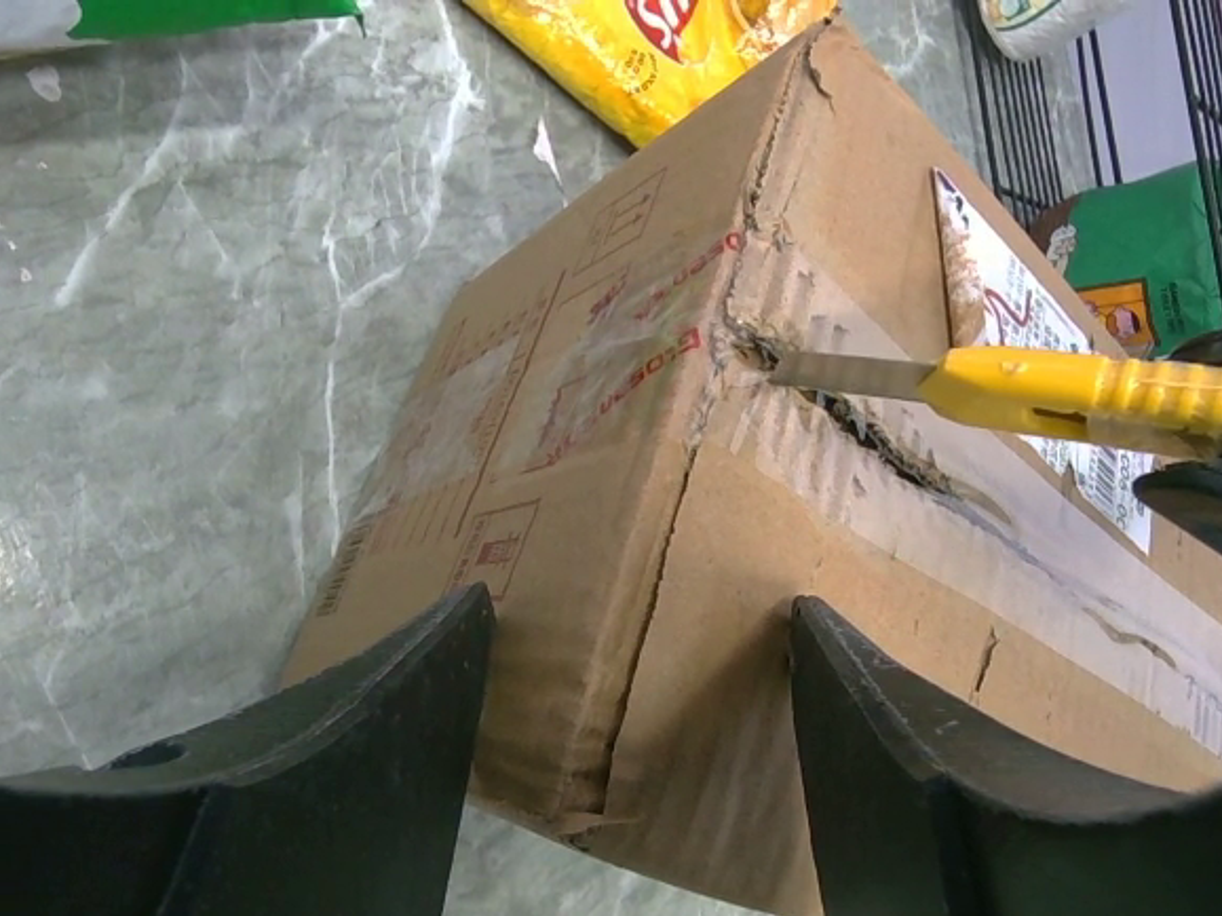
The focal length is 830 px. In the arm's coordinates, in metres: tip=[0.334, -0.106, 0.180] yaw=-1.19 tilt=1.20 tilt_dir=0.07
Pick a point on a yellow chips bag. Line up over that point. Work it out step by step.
Yellow chips bag: at (642, 62)
Spot straight below the gripper: (637, 610)
Gap right in the image ~ 0.089 m
Gap up in the image ~ 0.253 m
Image right, in the arm's axes = (cos(yaw), sin(yaw)) = (cos(-1.19), sin(-1.19)) = (0.372, -0.928)
Image up, in the arm's axes = (-sin(yaw), cos(yaw)) = (0.928, 0.372)
Move = gap right * image right + gap up * image up = 0.089 * (0.372, -0.928) + 0.253 * (0.928, 0.372) = (0.268, 0.012) m
Goal = tip + move = (0.334, -0.106) + (0.268, 0.012) = (0.602, -0.094) m
Distance to move = sqrt(0.268**2 + 0.012**2) = 0.268 m
Lined up before moving (within 0.02 m)? 0.268 >= 0.02, so no
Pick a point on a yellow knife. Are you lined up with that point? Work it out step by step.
Yellow knife: at (1172, 410)
Spot straight below the gripper: (637, 610)
Gap right in the image ~ 0.030 m
Gap up in the image ~ 0.024 m
Image right, in the arm's axes = (cos(yaw), sin(yaw)) = (cos(-1.19), sin(-1.19)) = (0.372, -0.928)
Image up, in the arm's axes = (-sin(yaw), cos(yaw)) = (0.928, 0.372)
Move = gap right * image right + gap up * image up = 0.030 * (0.372, -0.928) + 0.024 * (0.928, 0.372) = (0.033, -0.019) m
Goal = tip + move = (0.334, -0.106) + (0.033, -0.019) = (0.367, -0.125) m
Distance to move = sqrt(0.033**2 + (-0.019)**2) = 0.038 m
Lined up (within 0.02 m)? 0.038 >= 0.02, so no
